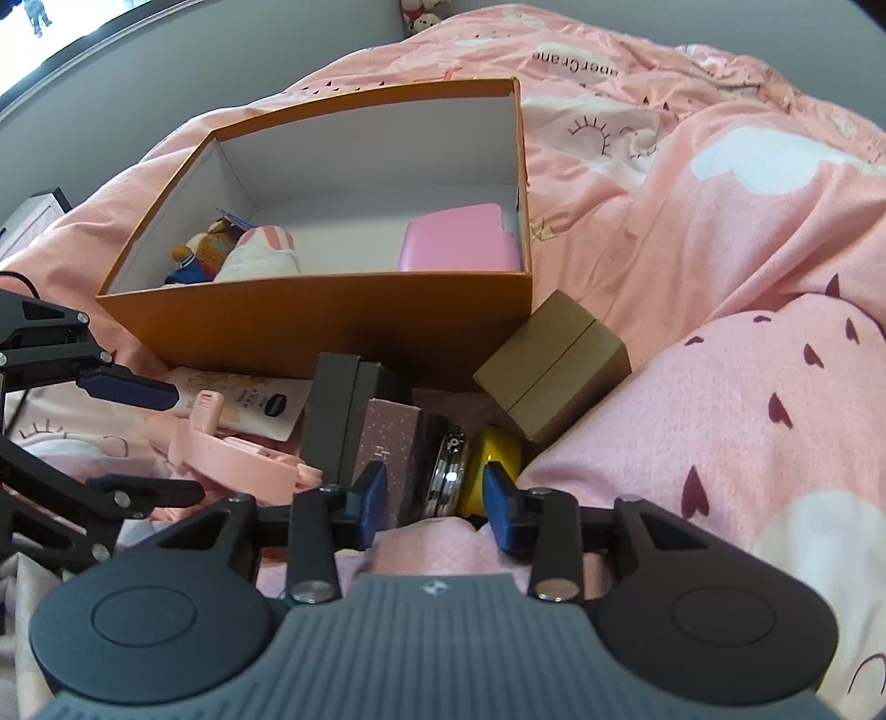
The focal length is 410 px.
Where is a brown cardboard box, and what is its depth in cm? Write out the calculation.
Position in the image: (561, 361)
Opposite edges: (505, 410), (602, 323)
Size in the image = √((602 − 505)² + (410 − 323)²) = 130 px
Real size ≈ 5.7 cm
Depth = focal length × real size ÷ size in the image = 410 × 5.7 ÷ 130 = 18.0 cm
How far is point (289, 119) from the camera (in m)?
0.310
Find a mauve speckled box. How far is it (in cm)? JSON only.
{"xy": [401, 436], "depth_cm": 16.9}
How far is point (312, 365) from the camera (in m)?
0.265
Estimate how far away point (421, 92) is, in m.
0.283
